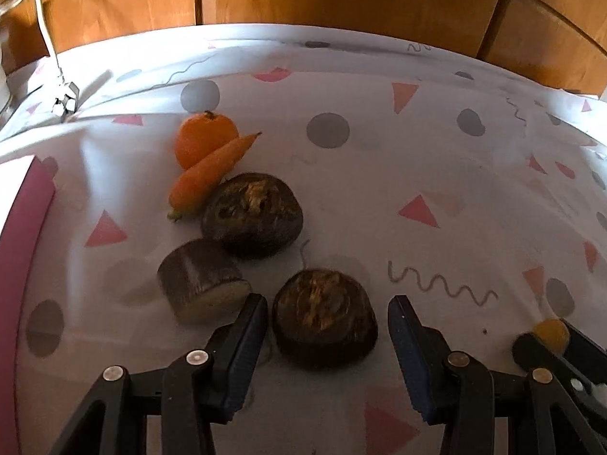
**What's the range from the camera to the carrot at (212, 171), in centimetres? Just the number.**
13.6

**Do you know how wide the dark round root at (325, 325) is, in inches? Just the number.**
1.6

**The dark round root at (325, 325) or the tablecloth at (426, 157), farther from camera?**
tablecloth

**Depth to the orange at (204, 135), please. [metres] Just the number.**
0.143

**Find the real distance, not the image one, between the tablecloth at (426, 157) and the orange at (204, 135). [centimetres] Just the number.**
15.1

